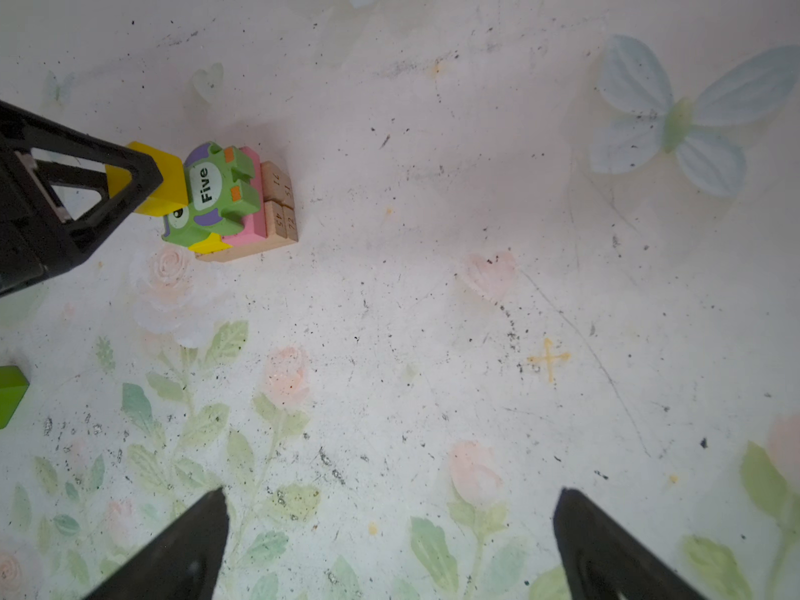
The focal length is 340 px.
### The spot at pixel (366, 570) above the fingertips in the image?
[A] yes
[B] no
B

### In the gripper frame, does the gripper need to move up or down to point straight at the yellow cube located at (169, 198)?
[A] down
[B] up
B

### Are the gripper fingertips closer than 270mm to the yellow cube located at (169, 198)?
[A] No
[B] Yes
B

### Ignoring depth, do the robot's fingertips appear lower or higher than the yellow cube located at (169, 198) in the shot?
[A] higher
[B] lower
B

